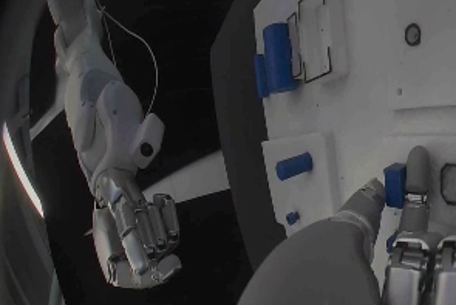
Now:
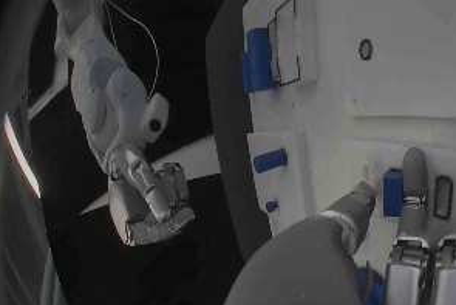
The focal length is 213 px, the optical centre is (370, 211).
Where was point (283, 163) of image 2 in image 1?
[308, 168]
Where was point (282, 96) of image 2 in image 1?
[303, 97]
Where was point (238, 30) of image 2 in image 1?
[249, 33]
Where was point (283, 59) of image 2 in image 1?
[307, 54]
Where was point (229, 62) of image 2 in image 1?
[238, 70]
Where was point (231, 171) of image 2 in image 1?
[242, 184]
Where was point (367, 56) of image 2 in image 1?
[414, 42]
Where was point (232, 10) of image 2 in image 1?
[242, 12]
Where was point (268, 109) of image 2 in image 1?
[286, 112]
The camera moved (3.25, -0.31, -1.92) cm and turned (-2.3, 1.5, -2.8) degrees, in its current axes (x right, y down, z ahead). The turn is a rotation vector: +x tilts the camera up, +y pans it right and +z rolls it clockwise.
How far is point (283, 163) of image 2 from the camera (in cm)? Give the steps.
Same point in image 1: (308, 168)
Lens distortion: too large to triangulate
Depth by eye ≈ 23.5 cm
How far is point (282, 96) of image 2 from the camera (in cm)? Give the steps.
Same point in image 1: (303, 97)
Lens distortion: too large to triangulate
Depth by eye ≈ 23.1 cm
